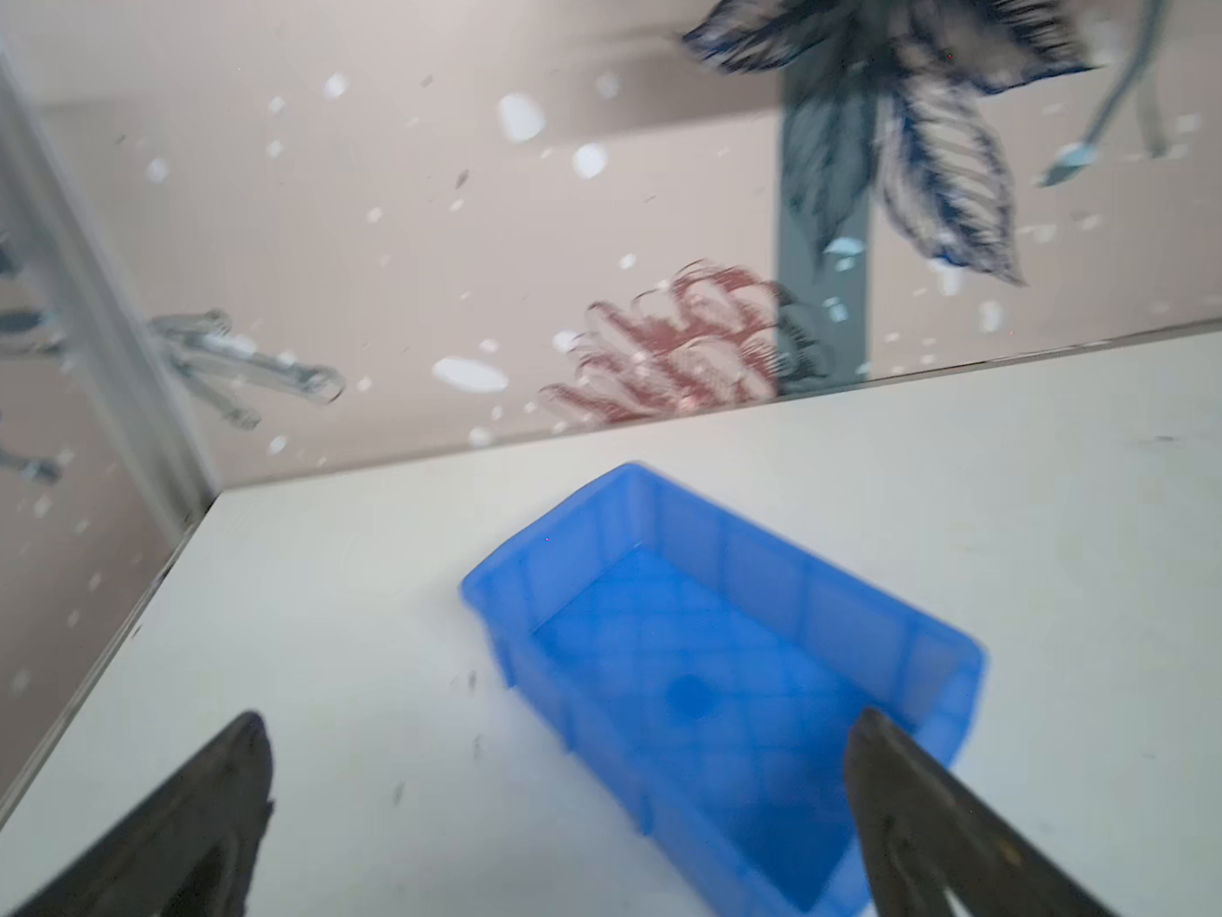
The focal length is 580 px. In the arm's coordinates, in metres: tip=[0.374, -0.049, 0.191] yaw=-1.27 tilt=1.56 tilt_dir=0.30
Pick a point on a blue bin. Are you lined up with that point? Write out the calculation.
Blue bin: at (704, 654)
Going straight down, the gripper lands: below the picture
Offset right in the picture ≈ 0.057 m
Offset up in the picture ≈ 0.153 m
Picture right, in the arm's axes = (cos(yaw), sin(yaw)) = (cos(-1.27), sin(-1.27)) = (0.296, -0.955)
Picture up, in the arm's axes = (-sin(yaw), cos(yaw)) = (0.955, 0.296)
Move = offset right * picture right + offset up * picture up = 0.057 * (0.296, -0.955) + 0.153 * (0.955, 0.296) = (0.163, -0.009) m
Target = tip + move = (0.374, -0.049) + (0.163, -0.009) = (0.537, -0.058) m
Length of the move = sqrt(0.163^2 + (-0.009)^2) = 0.163 m
Lined up (within 0.02 m)? 0.163 >= 0.02, so no
